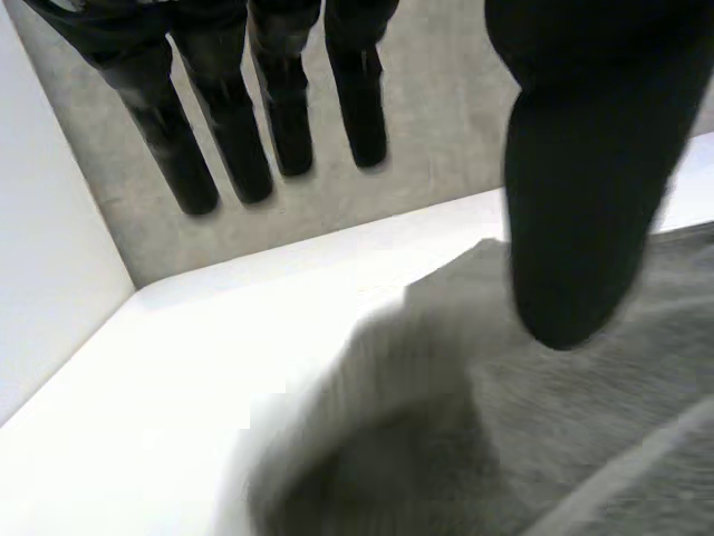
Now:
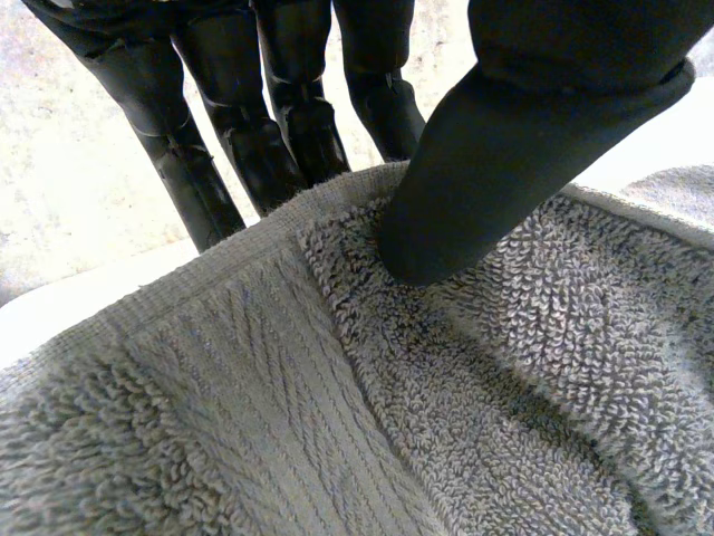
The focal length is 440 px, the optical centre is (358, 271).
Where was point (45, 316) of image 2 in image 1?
[166, 300]
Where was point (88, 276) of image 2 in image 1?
[204, 270]
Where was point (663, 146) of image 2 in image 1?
out of view
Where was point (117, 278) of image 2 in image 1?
[226, 274]
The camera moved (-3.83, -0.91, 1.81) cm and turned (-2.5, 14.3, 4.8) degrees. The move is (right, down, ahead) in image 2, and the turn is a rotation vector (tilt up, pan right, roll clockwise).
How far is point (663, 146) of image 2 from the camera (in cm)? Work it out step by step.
Match in image 1: out of view, so can't triangulate
Depth ≈ 51.9 cm
